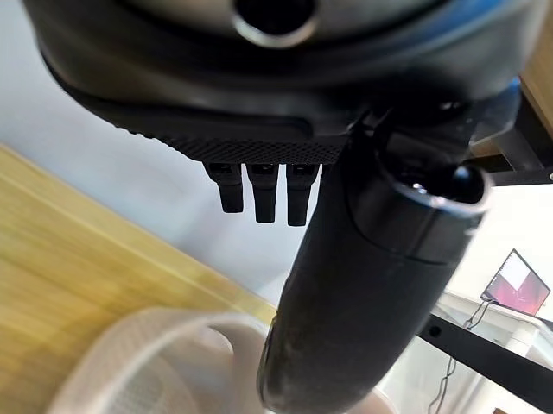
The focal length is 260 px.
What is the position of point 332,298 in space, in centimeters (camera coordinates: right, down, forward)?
(1.0, 2.1, 6.6)

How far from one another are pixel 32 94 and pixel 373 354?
0.32 meters

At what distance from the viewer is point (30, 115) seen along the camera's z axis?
0.731ft

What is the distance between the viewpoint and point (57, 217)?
21.6 cm

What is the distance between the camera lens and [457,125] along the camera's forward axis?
0.165ft

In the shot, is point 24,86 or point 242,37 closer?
point 242,37

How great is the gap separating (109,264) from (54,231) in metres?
0.05

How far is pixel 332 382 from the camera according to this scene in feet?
0.26

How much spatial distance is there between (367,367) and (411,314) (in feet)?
0.07

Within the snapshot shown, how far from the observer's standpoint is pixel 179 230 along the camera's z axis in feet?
0.88

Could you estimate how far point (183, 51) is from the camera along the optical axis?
44 millimetres

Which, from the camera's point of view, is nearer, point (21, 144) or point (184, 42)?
point (184, 42)

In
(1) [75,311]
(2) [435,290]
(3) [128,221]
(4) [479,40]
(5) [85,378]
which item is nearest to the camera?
(4) [479,40]

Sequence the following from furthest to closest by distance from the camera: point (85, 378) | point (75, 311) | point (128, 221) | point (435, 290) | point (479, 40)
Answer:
point (128, 221) → point (75, 311) → point (85, 378) → point (435, 290) → point (479, 40)

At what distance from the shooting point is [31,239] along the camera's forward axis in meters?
0.21

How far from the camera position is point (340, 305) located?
0.217ft

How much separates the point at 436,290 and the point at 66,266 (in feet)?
0.88

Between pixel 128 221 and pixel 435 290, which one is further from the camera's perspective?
pixel 128 221

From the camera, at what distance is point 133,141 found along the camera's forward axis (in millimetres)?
252

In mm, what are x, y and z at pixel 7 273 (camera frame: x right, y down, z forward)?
(-216, 44, 198)

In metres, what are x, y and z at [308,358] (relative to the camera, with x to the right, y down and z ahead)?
(0.005, 0.041, 0.077)

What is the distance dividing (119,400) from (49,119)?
0.766 ft

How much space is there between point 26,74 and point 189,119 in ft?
0.92
